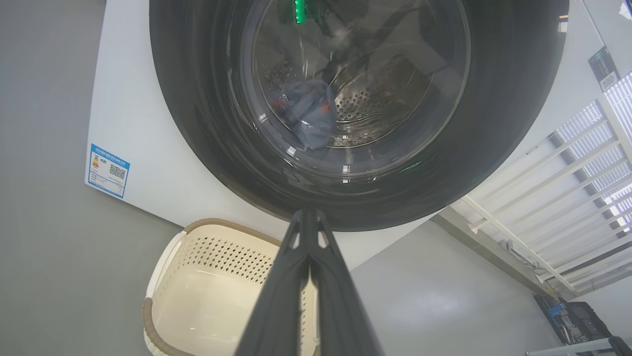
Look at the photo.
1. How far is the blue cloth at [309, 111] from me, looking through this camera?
0.436 m
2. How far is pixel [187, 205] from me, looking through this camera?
0.465 m
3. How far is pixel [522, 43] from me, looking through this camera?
0.248 m
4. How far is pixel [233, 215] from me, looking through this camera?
0.474 m
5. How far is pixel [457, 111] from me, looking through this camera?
0.310 m
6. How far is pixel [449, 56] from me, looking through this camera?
0.290 m
